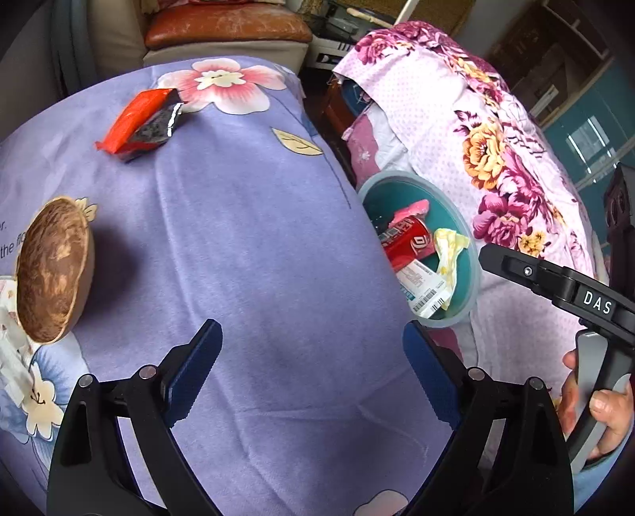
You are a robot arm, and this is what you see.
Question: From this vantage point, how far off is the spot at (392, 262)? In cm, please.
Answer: About 33.7 cm.

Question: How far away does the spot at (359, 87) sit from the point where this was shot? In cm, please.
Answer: About 49.1 cm.

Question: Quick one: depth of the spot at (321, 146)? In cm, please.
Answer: About 22.9 cm.

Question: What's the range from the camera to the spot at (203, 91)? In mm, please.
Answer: About 204 mm.

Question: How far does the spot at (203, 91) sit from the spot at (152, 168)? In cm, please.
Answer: About 11.9 cm.

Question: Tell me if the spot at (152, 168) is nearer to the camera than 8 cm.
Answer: No.

